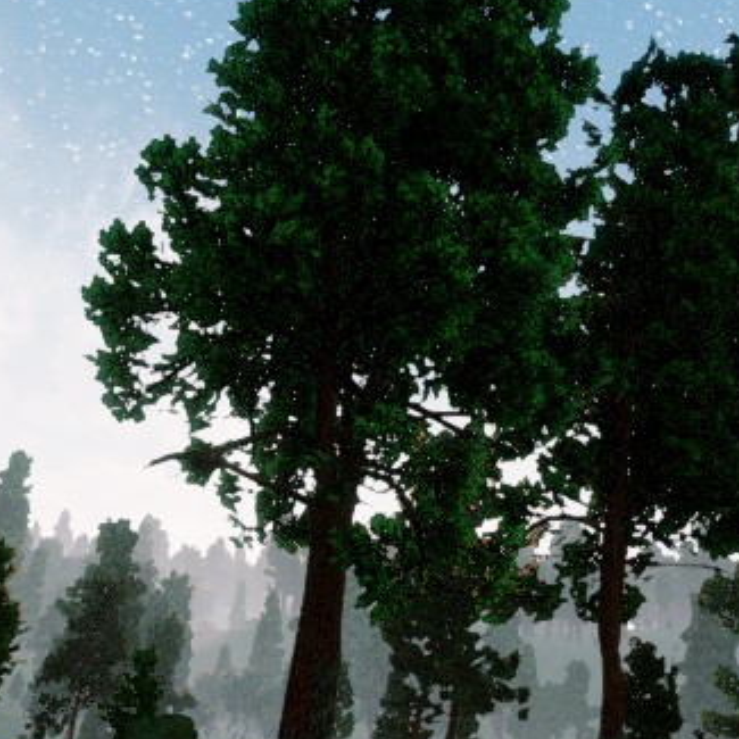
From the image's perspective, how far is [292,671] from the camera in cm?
1264

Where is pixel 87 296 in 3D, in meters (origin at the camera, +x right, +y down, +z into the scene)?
(-4.71, -1.12, 12.18)

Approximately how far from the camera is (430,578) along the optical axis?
21.9 meters

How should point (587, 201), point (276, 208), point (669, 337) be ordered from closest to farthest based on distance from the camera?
point (276, 208)
point (587, 201)
point (669, 337)

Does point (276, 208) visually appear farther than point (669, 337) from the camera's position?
No

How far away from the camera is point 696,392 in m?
23.3

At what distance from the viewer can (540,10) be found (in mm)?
21859

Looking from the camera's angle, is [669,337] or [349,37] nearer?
[349,37]

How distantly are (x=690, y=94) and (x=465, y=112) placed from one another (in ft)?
42.4

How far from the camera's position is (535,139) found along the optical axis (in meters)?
20.7

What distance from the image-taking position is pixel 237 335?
14.1 m

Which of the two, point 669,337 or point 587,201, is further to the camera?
point 669,337

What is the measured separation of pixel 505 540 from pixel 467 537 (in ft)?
2.36

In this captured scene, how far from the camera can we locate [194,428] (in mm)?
16237

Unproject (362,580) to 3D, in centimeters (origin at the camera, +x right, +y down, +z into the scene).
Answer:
(-12, 315, 1033)

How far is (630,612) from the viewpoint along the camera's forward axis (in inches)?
1314

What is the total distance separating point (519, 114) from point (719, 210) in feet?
26.2

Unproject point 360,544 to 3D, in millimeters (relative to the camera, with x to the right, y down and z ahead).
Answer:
(-154, 2668, 10590)

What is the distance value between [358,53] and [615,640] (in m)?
16.9

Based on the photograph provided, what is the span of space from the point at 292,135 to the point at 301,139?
0.77 feet

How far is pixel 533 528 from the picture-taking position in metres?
22.1

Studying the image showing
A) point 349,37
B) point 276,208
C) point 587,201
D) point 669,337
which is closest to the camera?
point 276,208

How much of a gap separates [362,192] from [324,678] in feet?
35.9
